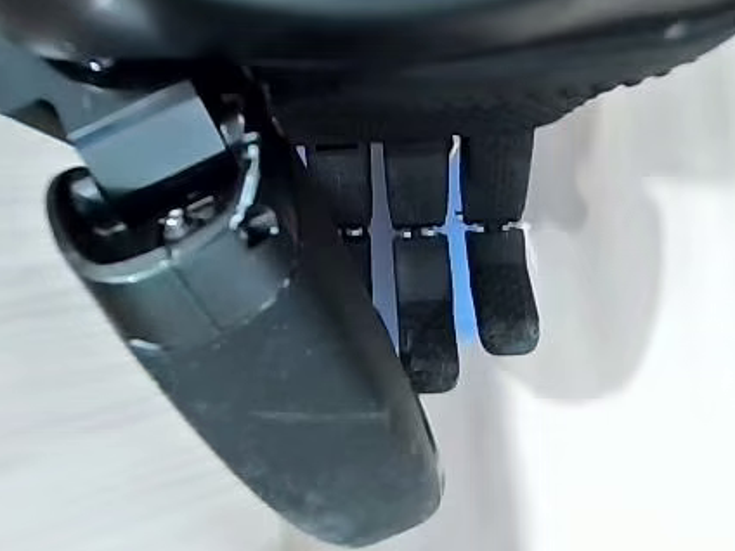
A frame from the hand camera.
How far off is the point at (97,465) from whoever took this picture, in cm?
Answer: Roughly 33.9 centimeters from the viewpoint.
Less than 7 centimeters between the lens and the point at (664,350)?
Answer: no
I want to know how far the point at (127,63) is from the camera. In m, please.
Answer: It's roughly 0.052 meters from the lens.
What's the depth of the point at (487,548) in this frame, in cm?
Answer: Close to 22.7 centimeters.
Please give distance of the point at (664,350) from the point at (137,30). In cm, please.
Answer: Best guess: 15.3 centimeters.
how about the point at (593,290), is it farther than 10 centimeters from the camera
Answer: yes
